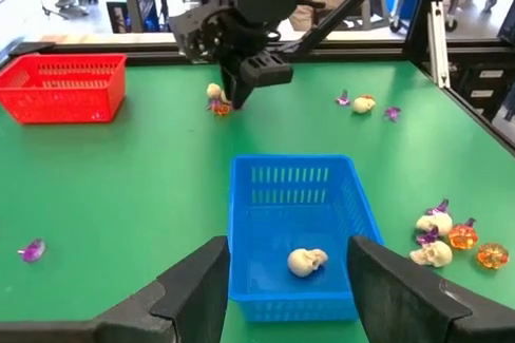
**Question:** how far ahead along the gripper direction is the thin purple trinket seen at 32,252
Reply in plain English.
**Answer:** The forward distance from the fingertips along the approach axis to the thin purple trinket seen at 32,252 is 16.7 cm.

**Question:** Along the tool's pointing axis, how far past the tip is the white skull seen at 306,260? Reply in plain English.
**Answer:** In the pointing direction, the distance still to close between the jaws and the white skull seen at 306,260 is 14.9 cm.

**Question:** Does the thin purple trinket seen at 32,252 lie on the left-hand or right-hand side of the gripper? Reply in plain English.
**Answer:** From the hand's current position, the thin purple trinket seen at 32,252 is to the left.

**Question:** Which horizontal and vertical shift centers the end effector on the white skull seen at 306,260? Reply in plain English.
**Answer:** In its own frame, the gripper should go toward the white skull seen at 306,260 by 3.1 cm right and 9.3 cm down.

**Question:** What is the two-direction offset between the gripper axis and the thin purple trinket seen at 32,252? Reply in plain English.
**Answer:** In gripper coordinates, pointing the fingers straight at the thin purple trinket seen at 32,252 calls for a shift of 20.9 cm left and 9.7 cm down.

